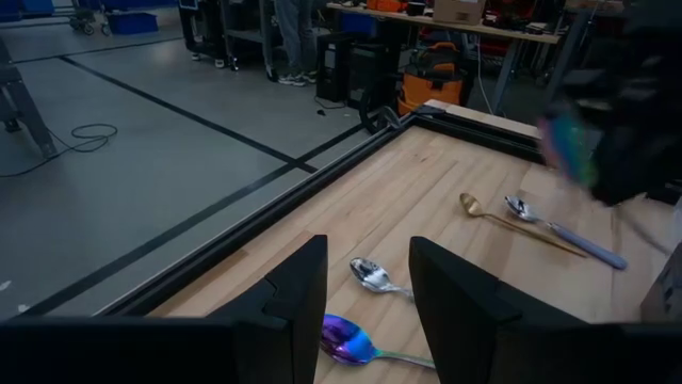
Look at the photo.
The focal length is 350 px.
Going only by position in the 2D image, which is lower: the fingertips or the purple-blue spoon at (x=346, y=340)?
The purple-blue spoon at (x=346, y=340)
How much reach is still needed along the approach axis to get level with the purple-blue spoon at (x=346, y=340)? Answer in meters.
About 0.15m
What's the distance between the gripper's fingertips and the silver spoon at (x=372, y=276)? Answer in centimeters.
About 28cm
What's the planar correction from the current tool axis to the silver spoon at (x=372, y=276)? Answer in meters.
0.02m right; 0.16m down
